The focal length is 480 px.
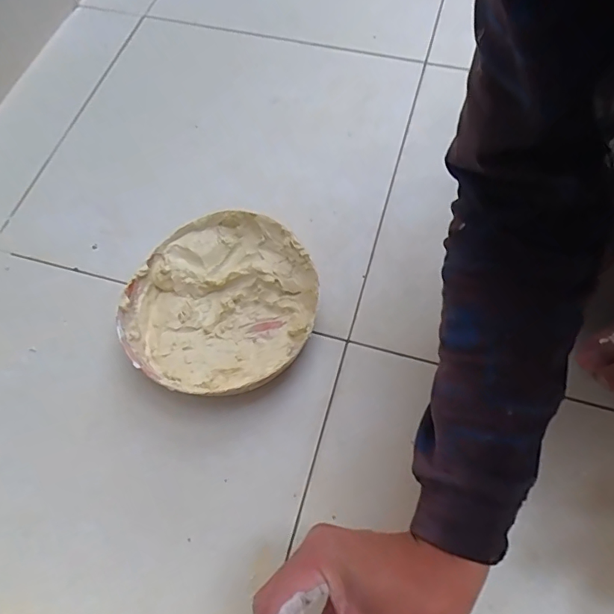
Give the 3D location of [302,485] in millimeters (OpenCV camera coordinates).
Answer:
(-4, 152, 407)

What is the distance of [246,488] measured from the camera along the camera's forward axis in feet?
1.341

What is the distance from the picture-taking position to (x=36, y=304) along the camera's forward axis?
0.491 m

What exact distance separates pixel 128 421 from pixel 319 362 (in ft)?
0.593

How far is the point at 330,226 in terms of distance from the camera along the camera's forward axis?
521 mm

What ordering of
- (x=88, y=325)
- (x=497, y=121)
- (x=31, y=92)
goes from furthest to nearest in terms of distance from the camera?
(x=31, y=92), (x=88, y=325), (x=497, y=121)

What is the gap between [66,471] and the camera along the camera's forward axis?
417 millimetres

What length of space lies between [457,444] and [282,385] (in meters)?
0.198

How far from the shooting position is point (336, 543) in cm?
28.2

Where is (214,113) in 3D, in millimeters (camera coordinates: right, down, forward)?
(-118, -247, 614)

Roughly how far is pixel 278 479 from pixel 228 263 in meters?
0.210

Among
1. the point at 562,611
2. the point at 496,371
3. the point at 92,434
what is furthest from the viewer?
the point at 92,434

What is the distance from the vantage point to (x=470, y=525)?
0.273 metres

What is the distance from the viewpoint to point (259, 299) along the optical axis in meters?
0.471

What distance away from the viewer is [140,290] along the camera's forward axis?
46.9 centimetres

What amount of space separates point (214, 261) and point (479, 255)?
0.264 meters

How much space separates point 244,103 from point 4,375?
0.412 meters

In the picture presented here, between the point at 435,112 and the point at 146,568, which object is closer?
the point at 146,568

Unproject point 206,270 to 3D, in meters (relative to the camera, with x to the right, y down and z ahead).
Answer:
(-0.099, -0.036, 0.473)

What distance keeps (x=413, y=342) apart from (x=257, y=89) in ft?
1.270

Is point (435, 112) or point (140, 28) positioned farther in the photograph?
point (140, 28)

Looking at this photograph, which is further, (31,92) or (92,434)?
(31,92)

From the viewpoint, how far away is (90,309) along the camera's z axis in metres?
0.482
